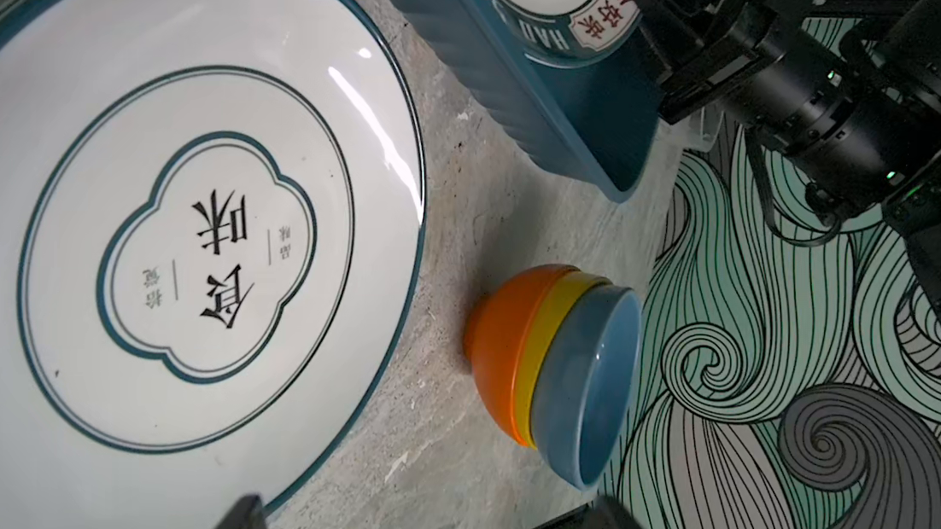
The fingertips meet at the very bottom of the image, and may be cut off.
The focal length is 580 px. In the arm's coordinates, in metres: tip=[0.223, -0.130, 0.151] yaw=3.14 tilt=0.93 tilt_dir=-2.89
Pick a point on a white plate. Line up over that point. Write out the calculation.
White plate: at (141, 236)
Where the gripper would land: (66, 301)
Offset right in the image ≈ 0.024 m
Offset up in the image ≈ 0.012 m
Image right, in the arm's axes = (cos(yaw), sin(yaw)) = (cos(3.14), sin(3.14)) = (-1.000, 0.002)
Image up, in the arm's axes = (-sin(yaw), cos(yaw)) = (-0.002, -1.000)
Move = offset right × image right + offset up × image up = 0.024 × (-1.000, 0.002) + 0.012 × (-0.002, -1.000) = (-0.024, -0.012) m
Target = tip + move = (0.223, -0.130) + (-0.024, -0.012) = (0.199, -0.142) m
Distance to move = √((-0.024)² + (-0.012)²) = 0.027 m
Lined up to begin with (within 0.02 m)? 0.027 ≥ 0.02, so no
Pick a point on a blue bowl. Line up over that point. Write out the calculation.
Blue bowl: at (585, 382)
Where the gripper would land: (66, 301)
Offset right in the image ≈ 0.208 m
Offset up in the image ≈ -0.098 m
Image right, in the arm's axes = (cos(yaw), sin(yaw)) = (cos(3.14), sin(3.14)) = (-1.000, 0.002)
Image up, in the arm's axes = (-sin(yaw), cos(yaw)) = (-0.002, -1.000)
Move = offset right × image right + offset up × image up = 0.208 × (-1.000, 0.002) + (-0.098) × (-0.002, -1.000) = (-0.208, 0.098) m
Target = tip + move = (0.223, -0.130) + (-0.208, 0.098) = (0.015, -0.032) m
Distance to move = √((-0.208)² + 0.098²) = 0.230 m
Lined up to begin with (within 0.02 m)? 0.230 ≥ 0.02, so no
